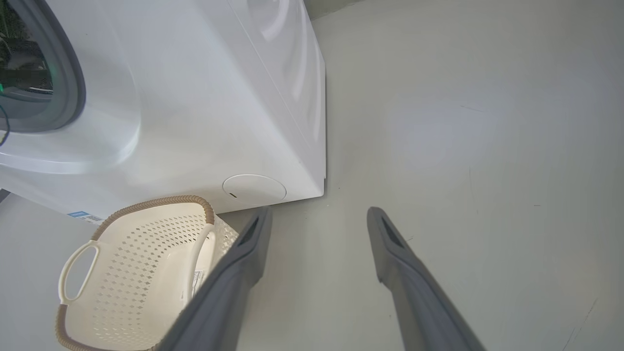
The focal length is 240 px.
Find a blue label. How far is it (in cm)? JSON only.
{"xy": [80, 214], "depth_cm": 50.6}
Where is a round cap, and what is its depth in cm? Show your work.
Position in the image: (253, 187)
Edges: (225, 180), (283, 198)
Span in the image = √((283 - 225)² + (198 - 180)²) = 61 px
Real span ≈ 10.5 cm
Depth = focal length · real span / span in the image = 240 · 10.5 / 61 = 41.3 cm
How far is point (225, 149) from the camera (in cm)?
31.7
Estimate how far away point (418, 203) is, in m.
0.38
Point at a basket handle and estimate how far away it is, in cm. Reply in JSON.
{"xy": [73, 268], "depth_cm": 41.6}
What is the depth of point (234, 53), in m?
0.22
